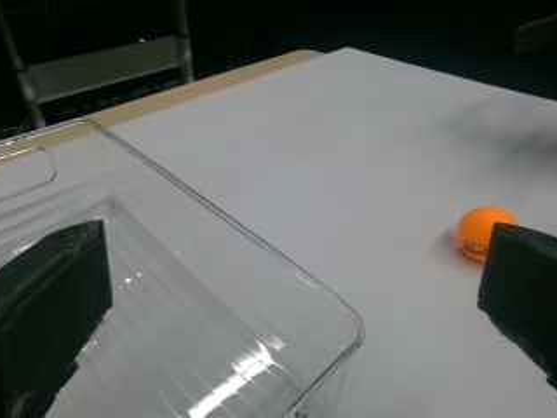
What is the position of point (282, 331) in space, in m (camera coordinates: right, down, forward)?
(0.002, 0.074, 0.228)

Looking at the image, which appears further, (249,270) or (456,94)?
(456,94)

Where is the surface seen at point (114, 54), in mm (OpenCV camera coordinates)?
(-760, -711, 1703)

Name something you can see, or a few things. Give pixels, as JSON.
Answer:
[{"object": "ball", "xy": [483, 232]}]

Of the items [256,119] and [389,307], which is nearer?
[389,307]

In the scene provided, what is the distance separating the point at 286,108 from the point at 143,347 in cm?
35.6

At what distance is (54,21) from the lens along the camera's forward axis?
1635mm

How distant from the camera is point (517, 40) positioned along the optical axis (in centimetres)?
39.5

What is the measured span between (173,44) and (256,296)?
1.94 meters

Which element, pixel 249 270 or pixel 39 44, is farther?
pixel 39 44

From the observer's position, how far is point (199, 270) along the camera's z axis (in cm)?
27.1

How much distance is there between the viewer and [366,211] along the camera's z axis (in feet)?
1.10

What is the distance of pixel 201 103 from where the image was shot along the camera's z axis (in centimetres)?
49.4

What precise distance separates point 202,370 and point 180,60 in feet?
6.44

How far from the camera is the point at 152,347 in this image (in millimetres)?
221

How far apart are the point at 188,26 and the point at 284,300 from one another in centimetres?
210.9

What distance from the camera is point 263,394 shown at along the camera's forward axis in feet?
0.67

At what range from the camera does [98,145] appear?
28.8 centimetres
